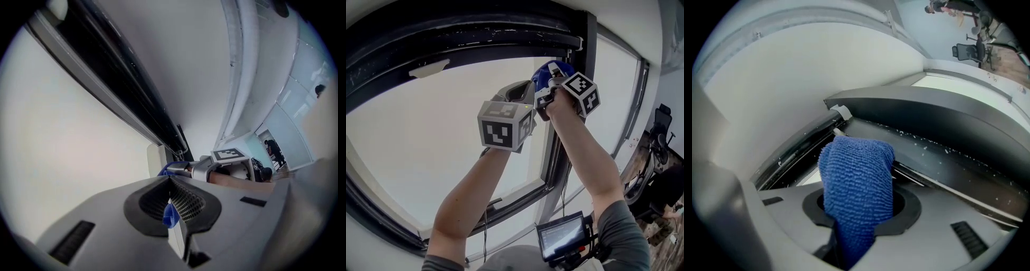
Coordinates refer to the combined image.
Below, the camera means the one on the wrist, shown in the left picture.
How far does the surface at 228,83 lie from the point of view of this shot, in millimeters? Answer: ~233 mm
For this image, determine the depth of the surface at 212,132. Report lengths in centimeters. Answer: ~53.5 cm
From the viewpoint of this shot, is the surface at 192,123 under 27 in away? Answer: yes
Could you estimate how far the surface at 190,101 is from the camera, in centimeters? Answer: ~28.8 cm
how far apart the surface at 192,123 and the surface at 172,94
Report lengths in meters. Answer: ~0.208 m
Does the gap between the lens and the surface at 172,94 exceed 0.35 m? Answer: no
